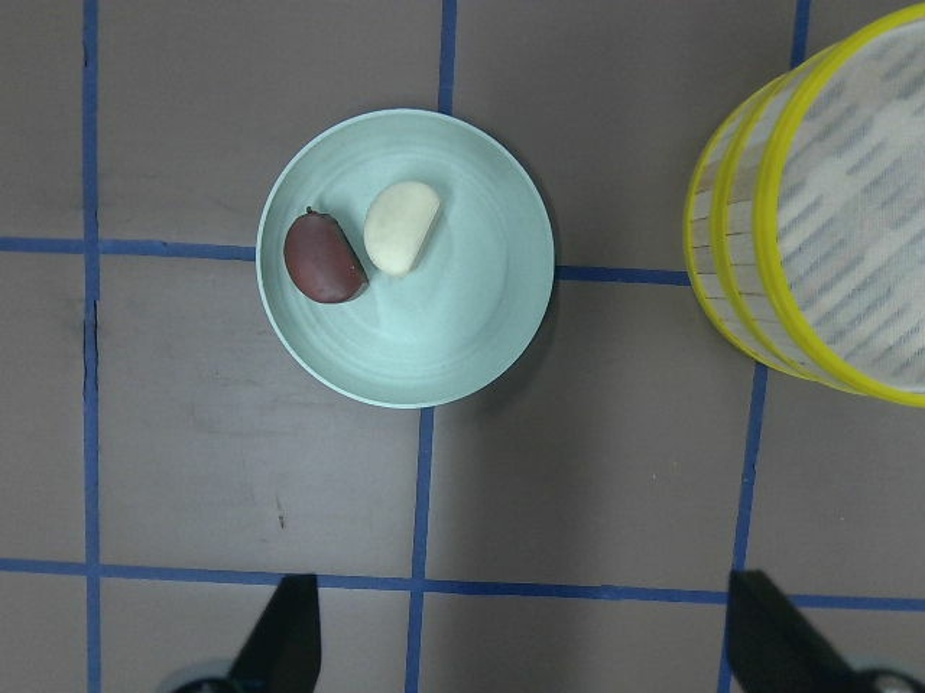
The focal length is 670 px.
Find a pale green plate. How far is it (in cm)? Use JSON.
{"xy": [428, 335], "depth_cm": 47.6}
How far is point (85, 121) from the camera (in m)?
0.456
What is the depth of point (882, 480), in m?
0.498
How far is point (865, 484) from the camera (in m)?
0.498
